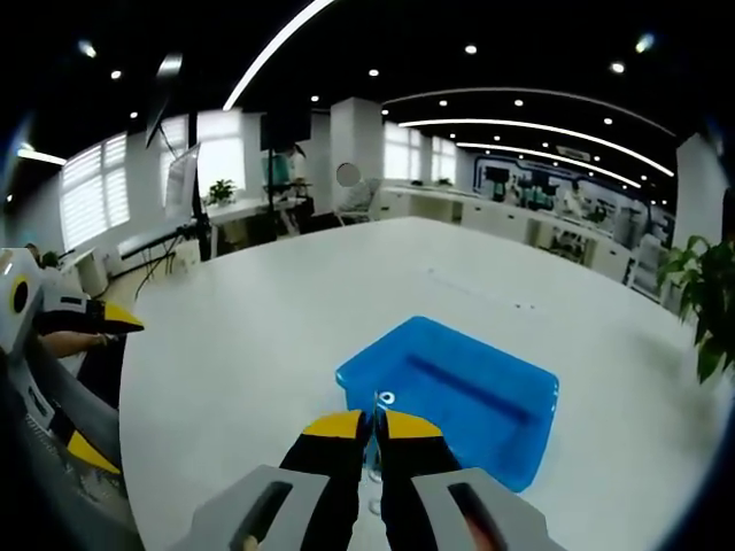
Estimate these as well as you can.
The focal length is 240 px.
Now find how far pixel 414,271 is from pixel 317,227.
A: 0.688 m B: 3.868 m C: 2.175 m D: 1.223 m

C

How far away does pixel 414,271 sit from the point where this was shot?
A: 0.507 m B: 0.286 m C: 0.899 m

A

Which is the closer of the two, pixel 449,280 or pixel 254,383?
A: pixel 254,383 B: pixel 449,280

A

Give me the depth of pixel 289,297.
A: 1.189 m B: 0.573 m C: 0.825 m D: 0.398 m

D

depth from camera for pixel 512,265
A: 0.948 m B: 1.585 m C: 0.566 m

C

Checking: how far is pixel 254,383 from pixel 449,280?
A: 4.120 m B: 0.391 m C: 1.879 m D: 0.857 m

B

